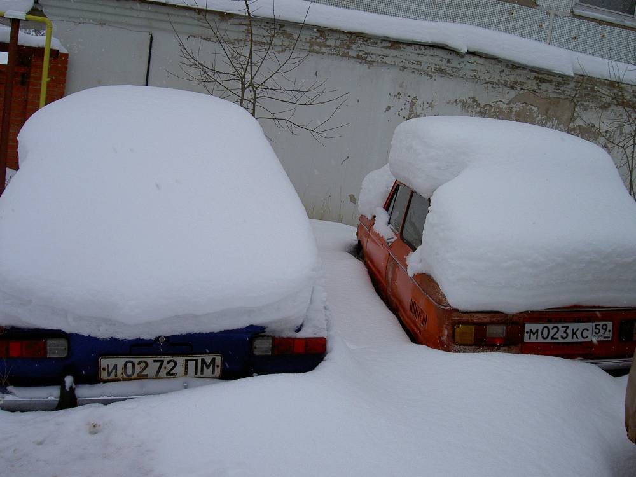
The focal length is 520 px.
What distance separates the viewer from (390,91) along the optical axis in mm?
8141

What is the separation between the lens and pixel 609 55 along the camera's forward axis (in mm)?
8984

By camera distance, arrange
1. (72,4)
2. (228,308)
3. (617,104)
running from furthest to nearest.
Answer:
(617,104), (72,4), (228,308)

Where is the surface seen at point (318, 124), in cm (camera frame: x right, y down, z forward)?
(1, -178, 813)

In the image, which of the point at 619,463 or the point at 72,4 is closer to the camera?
the point at 619,463

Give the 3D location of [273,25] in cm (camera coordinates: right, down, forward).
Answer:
(-64, -306, 750)

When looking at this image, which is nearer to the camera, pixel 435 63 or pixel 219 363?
pixel 219 363

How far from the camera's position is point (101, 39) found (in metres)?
7.32

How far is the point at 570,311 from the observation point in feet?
9.95

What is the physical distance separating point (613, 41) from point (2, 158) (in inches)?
371

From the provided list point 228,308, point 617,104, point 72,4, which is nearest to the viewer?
point 228,308

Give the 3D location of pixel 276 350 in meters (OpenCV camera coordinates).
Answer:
(-0.19, 0.52, 2.40)

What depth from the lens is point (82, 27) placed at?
286 inches

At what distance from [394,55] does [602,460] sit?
22.4 ft

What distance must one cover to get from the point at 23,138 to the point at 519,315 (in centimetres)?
292

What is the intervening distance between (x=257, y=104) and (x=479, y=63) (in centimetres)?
361

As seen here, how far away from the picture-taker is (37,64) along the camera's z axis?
679 centimetres

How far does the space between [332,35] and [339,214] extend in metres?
2.71

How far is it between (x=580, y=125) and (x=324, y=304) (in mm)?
7637

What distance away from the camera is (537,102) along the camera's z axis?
849cm

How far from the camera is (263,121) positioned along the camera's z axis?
26.2ft

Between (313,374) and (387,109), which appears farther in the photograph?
(387,109)

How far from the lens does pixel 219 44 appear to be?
7648mm
